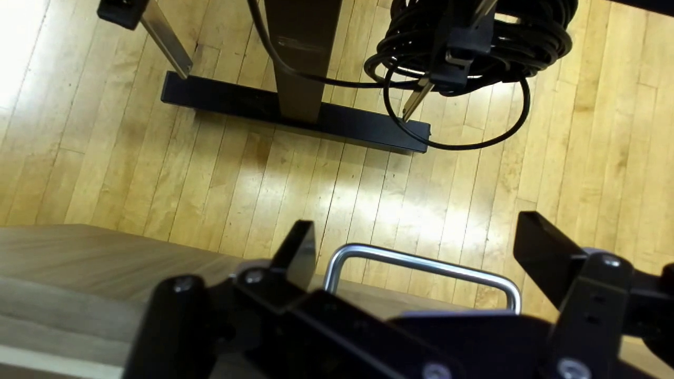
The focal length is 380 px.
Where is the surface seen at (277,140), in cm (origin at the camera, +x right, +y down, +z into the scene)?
(-15.3, -10.9, 93.7)

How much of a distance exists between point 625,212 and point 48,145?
144.4 cm

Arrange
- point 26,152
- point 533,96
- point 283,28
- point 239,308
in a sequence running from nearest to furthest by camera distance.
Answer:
point 239,308, point 283,28, point 26,152, point 533,96

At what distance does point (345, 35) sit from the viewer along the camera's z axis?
965 millimetres

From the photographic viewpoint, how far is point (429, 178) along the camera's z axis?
970 mm

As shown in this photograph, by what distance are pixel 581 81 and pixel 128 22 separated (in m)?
1.140

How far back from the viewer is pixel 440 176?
0.974m

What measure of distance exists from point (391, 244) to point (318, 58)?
561mm

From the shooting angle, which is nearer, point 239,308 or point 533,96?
point 239,308

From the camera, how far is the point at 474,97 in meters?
1.002

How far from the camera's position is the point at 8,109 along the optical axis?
879 mm

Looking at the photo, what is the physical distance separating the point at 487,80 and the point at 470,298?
0.745 meters

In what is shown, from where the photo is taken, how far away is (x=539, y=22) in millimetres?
251

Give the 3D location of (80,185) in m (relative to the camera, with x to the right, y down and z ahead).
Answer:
(-0.597, 0.000, 0.881)

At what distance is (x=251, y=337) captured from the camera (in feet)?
0.347

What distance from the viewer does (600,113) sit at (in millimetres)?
1039

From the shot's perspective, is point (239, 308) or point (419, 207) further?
point (419, 207)
